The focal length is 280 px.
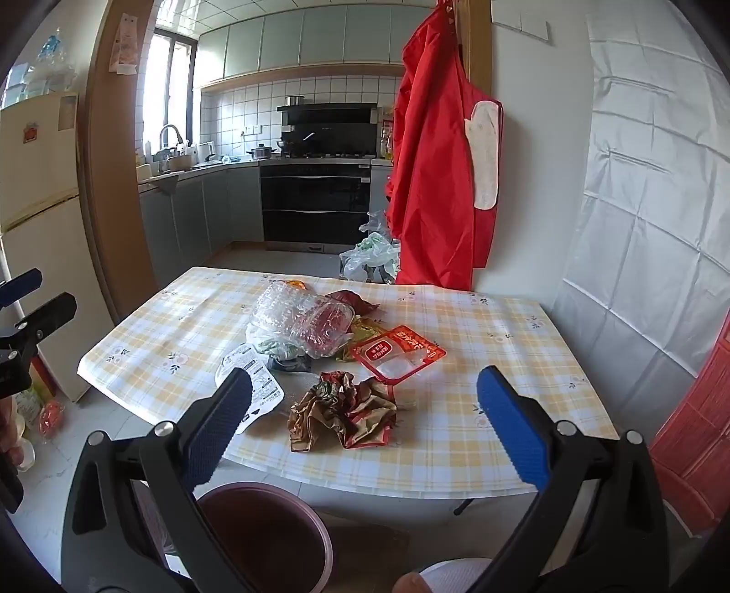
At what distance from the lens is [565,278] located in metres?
0.74

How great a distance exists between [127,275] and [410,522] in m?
1.61

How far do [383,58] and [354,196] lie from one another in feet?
4.08

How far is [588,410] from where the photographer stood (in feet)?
1.31

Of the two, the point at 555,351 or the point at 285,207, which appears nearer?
the point at 555,351

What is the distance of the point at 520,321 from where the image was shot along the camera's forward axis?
2.257 feet

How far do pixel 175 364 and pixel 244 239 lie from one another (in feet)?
6.72

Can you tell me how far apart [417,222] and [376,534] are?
82.9 centimetres

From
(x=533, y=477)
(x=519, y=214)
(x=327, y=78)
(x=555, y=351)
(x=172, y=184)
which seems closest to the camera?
(x=533, y=477)

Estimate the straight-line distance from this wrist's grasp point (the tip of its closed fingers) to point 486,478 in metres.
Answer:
0.35

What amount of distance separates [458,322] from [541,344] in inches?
8.97

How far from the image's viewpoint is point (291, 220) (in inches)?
87.75

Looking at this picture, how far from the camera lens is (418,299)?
76.9 cm

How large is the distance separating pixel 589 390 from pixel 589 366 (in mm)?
306

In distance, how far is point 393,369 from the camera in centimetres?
48.1

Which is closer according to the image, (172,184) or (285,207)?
(172,184)

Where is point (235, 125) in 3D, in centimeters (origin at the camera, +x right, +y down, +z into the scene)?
(-135.0, -173.3, 231.4)

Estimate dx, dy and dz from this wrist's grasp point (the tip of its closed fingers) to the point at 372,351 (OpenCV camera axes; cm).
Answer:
(1.0, 7.2, 39.2)

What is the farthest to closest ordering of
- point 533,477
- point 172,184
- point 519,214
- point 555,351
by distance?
point 172,184
point 519,214
point 555,351
point 533,477

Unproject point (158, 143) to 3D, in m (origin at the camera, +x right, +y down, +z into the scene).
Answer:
(-1.803, -1.293, 1.681)

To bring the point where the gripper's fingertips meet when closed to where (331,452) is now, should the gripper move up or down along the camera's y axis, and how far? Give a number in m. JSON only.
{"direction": "down", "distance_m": 0.200}

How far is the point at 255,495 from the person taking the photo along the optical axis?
1.262ft

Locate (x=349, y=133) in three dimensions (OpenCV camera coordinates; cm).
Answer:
(-14.4, -141.5, 222.1)

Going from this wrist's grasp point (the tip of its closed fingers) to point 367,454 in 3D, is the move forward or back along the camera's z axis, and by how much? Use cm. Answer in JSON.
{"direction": "forward", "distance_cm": 23.8}

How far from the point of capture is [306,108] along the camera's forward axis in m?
2.10

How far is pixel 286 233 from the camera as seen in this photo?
7.518ft

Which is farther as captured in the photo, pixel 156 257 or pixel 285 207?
pixel 285 207
